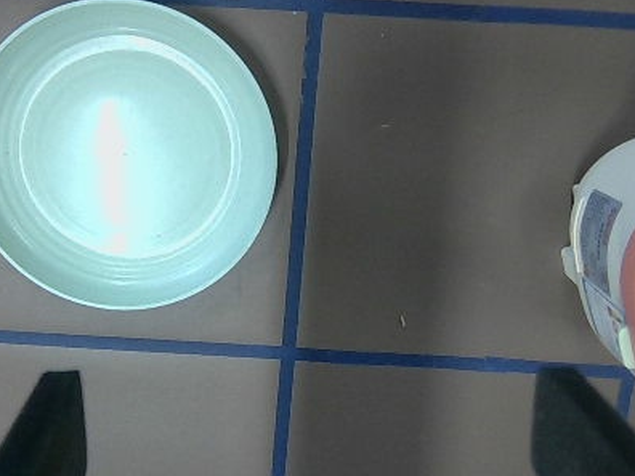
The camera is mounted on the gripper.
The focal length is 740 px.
Query: The spot at column 210, row 337 is how far from the camera, in centimeters? Just the number.
Result: 51.1
Query: How much distance separates the camera from the spot at column 18, row 172, in centimeters? Just the number.
Result: 47.1
Query: Estimate the camera's range to the spot at column 173, row 66. In centimeters, please. Just the number.
Result: 46.6
Query: How far from the spot at column 451, row 100 is the spot at column 347, row 399, in centimeters? Just the number.
Result: 21.7
